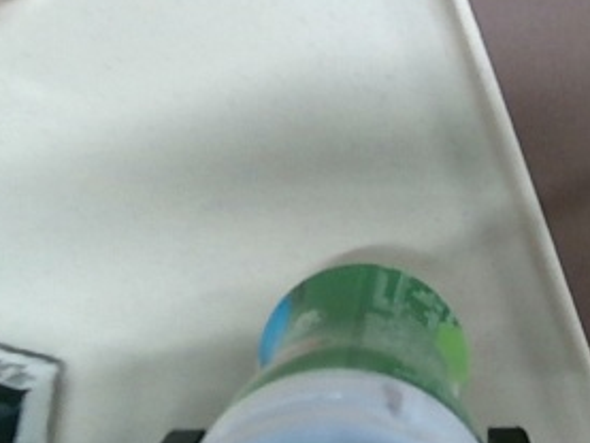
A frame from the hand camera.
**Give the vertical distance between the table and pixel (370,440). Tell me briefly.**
Measured up from the table, pixel (370,440) is at 11.4 cm.

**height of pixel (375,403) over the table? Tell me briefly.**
Pixel (375,403) is 10.8 cm above the table.

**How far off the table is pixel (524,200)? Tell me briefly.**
Measured up from the table, pixel (524,200) is at 0.0 cm.

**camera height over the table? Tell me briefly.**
The lens's height over the table is 21.8 cm.

